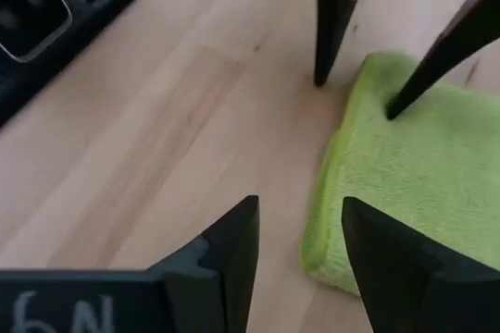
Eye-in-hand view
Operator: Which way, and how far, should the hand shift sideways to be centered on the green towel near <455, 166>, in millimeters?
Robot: right 104
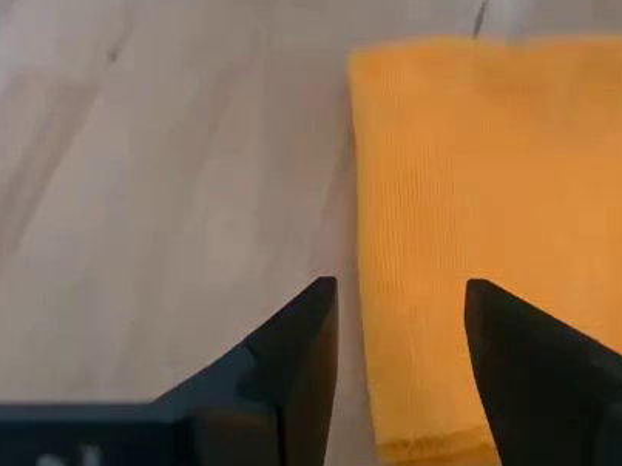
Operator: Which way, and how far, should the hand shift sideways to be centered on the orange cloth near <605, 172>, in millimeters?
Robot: right 82
